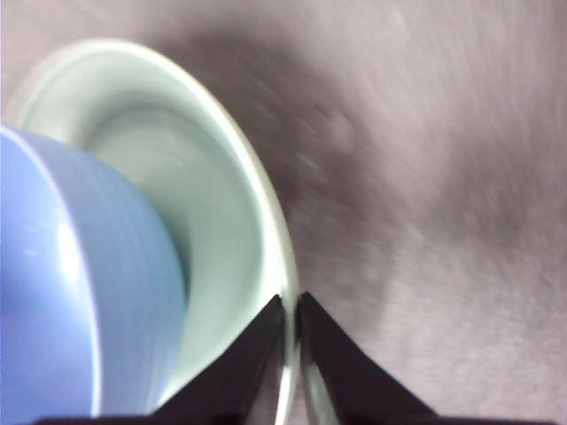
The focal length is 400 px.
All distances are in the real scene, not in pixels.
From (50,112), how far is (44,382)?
0.132 metres

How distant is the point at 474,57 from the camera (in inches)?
5.73

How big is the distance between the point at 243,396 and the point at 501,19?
0.148 metres

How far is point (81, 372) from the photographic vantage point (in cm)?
18.4

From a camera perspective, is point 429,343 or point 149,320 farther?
point 429,343

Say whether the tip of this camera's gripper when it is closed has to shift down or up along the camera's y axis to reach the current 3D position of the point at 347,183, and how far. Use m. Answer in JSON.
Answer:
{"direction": "up", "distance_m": 0.041}

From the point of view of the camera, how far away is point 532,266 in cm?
13.9

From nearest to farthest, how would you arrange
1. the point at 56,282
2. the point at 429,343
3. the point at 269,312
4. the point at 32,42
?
the point at 269,312 → the point at 429,343 → the point at 56,282 → the point at 32,42

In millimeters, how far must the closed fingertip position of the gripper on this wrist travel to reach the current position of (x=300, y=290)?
52

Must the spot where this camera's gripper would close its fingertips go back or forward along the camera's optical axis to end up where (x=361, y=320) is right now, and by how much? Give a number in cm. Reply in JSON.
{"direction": "forward", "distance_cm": 4.1}

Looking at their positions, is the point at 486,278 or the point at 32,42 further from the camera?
the point at 32,42

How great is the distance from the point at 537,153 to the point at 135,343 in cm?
14.7

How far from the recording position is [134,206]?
14.9cm

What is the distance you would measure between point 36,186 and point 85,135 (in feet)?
0.140

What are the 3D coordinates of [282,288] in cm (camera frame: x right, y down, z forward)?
(-0.3, 3.2, 16.5)

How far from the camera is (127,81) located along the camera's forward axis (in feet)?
0.633

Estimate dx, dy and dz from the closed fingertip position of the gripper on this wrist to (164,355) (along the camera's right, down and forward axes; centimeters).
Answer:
(-4.5, 2.1, 1.6)

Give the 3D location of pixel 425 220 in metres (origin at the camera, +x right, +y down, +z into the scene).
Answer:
(0.052, 0.003, 0.153)

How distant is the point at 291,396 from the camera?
16.3cm

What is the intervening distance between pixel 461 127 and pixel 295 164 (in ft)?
0.221

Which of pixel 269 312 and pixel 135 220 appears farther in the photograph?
pixel 135 220

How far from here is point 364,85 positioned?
16.2cm

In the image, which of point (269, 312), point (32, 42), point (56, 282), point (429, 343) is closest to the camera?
point (269, 312)

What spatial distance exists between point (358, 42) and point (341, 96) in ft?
0.071

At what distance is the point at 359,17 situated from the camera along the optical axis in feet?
0.531

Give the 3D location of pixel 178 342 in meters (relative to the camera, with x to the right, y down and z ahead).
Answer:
(-0.042, 0.049, 0.151)

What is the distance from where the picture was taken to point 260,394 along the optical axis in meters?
0.079
